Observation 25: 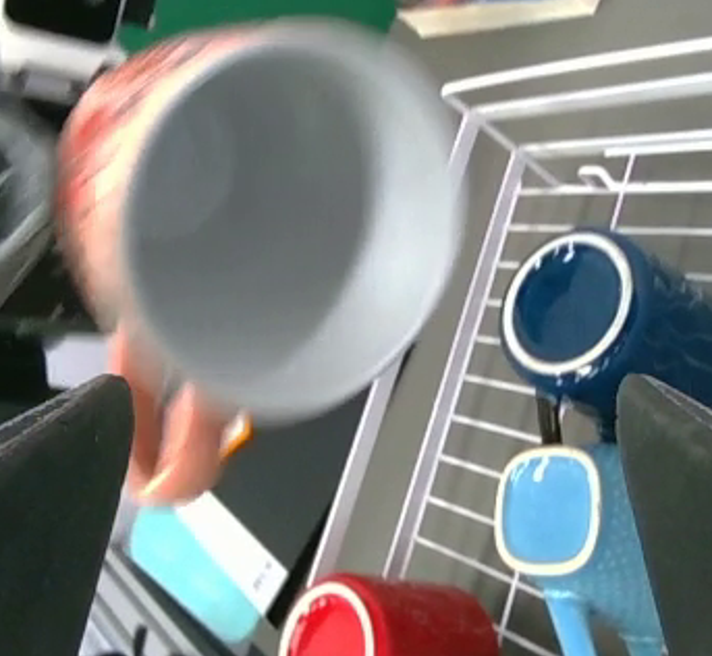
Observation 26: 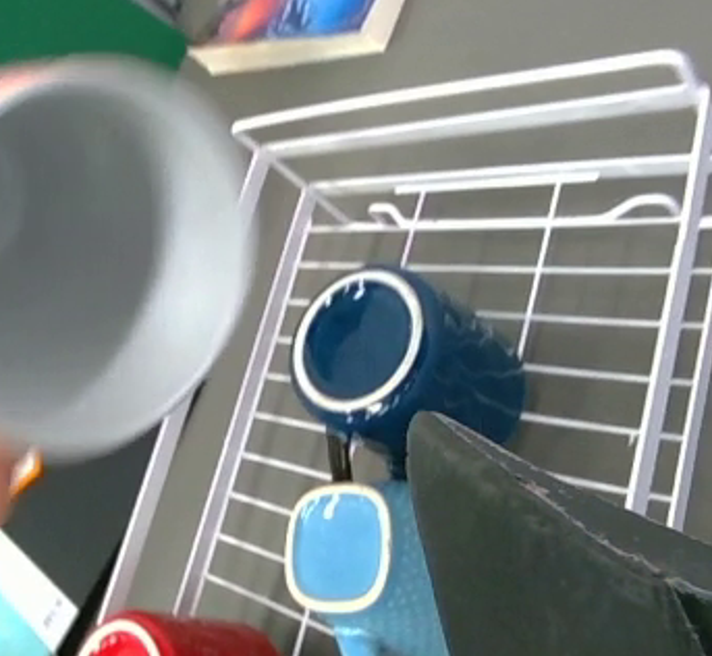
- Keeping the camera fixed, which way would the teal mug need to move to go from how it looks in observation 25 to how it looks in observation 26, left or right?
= left
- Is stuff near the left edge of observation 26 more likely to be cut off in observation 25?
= no
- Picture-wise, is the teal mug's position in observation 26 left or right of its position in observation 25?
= left
